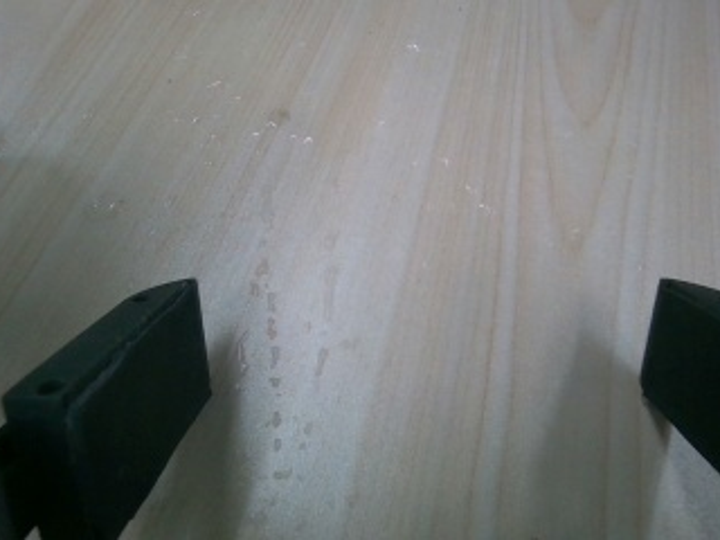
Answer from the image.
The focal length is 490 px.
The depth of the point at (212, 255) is 114 mm.
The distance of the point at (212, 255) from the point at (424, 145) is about 61 mm.
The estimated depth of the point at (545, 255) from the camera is 112 mm.
